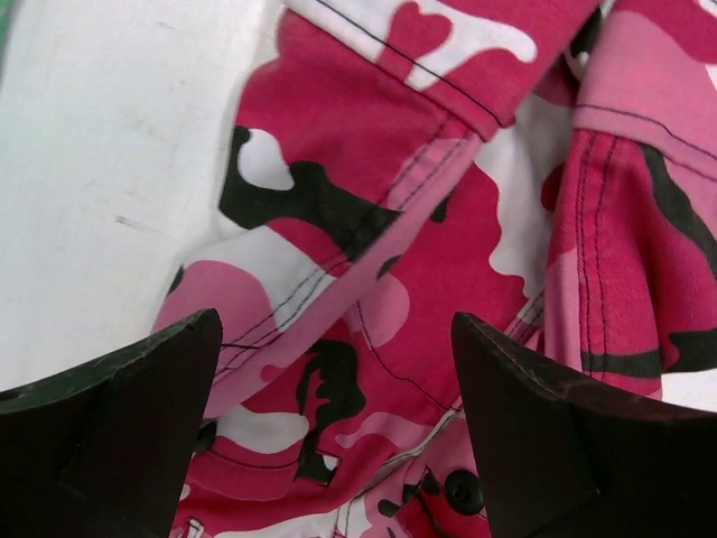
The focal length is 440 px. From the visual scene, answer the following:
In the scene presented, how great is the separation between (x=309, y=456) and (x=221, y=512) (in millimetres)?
61

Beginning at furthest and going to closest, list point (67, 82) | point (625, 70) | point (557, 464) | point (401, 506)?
point (401, 506)
point (67, 82)
point (625, 70)
point (557, 464)

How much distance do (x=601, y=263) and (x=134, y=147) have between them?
0.652ft

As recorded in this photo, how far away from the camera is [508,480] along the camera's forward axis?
0.311 ft

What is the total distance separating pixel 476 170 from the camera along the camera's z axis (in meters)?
0.182

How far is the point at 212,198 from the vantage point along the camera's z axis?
7.89 inches

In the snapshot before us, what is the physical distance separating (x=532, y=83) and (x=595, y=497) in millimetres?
117

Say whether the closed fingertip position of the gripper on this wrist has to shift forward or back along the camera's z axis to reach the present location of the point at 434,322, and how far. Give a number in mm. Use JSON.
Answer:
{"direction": "forward", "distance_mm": 60}

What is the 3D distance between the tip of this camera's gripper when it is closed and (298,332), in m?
0.022

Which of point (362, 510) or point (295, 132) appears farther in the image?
point (362, 510)

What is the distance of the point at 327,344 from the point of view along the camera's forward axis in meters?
0.214

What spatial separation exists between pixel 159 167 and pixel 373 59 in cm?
10.9

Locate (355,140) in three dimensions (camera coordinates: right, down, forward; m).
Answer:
(0.002, -0.045, 0.150)

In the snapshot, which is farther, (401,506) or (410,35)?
(401,506)

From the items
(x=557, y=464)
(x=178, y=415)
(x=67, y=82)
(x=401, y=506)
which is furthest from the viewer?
(x=401, y=506)

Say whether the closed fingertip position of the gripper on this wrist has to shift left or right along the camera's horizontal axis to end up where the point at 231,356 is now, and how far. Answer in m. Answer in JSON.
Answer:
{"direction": "left", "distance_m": 0.040}

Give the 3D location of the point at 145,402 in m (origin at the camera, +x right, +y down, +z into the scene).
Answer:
(-0.046, 0.029, 0.097)

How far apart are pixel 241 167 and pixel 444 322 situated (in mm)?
115

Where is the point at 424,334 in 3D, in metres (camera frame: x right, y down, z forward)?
(0.035, 0.029, 0.211)

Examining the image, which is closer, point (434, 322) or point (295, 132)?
point (295, 132)

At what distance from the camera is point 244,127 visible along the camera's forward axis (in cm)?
16.8

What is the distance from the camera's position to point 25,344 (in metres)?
0.224

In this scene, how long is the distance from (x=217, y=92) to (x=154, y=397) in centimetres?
13.4

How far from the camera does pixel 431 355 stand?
21.5 cm

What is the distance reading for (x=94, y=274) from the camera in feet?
0.693

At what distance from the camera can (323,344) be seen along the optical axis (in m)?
0.214

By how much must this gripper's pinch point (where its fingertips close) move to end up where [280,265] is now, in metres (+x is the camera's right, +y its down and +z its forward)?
(-0.021, -0.020, 0.018)
